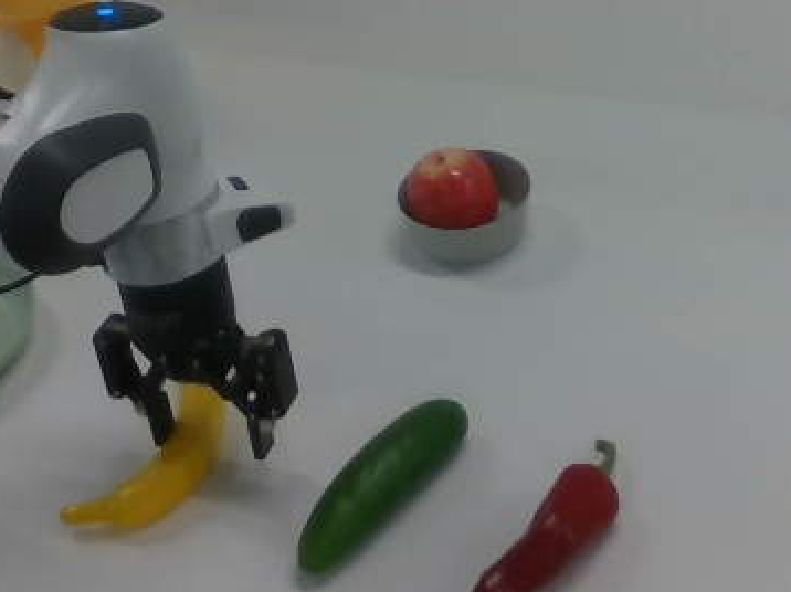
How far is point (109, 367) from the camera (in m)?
0.966
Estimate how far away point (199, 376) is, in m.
0.931
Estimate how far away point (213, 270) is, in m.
0.895
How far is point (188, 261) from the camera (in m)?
0.868
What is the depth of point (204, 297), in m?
0.893
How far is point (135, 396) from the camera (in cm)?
97.2
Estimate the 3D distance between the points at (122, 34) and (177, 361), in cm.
26.3
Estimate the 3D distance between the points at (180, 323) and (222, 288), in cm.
3.7
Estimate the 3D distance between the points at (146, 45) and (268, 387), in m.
0.264
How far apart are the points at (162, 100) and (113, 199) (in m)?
0.073
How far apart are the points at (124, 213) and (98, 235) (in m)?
0.022
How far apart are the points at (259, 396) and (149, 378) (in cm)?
7.9
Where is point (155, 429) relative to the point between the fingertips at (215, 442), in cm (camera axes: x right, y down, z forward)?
-4.4, -1.0, -0.2
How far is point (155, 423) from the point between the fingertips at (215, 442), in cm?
4.6
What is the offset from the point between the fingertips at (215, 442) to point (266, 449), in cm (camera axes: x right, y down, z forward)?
4.0, -0.1, -2.5
